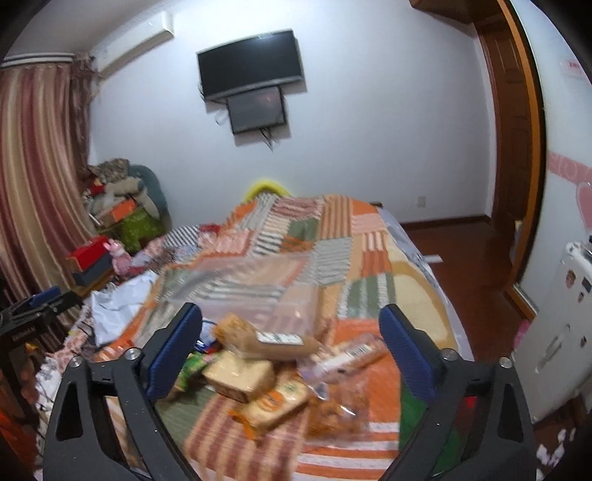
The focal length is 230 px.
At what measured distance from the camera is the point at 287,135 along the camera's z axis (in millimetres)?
1514

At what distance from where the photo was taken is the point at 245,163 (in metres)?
1.625

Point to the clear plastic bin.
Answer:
[252, 285]

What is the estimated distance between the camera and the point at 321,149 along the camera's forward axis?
1552 millimetres

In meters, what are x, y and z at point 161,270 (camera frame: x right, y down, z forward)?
(-0.376, 0.072, 0.598)

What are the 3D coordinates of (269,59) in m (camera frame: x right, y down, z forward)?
(-0.135, -1.286, 1.183)

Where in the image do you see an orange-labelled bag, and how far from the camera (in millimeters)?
(274, 403), 202 millimeters

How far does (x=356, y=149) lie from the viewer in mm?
1529

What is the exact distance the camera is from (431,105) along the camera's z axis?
4.215 ft

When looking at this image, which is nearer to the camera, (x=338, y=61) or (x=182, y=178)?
(x=338, y=61)

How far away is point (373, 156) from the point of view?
60.78 inches

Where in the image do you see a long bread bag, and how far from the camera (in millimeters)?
(266,337), 268 millimeters

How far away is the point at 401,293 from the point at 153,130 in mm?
2033

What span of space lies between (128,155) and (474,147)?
3.090 metres

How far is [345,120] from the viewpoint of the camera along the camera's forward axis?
1.432 metres

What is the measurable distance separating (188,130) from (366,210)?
4.923ft

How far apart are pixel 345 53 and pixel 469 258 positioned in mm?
1750

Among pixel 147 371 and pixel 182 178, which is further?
pixel 182 178

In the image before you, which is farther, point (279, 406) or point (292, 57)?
point (292, 57)

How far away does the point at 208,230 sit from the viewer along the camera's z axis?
1.184m

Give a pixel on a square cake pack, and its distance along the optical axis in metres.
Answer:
(239, 377), 0.230 metres
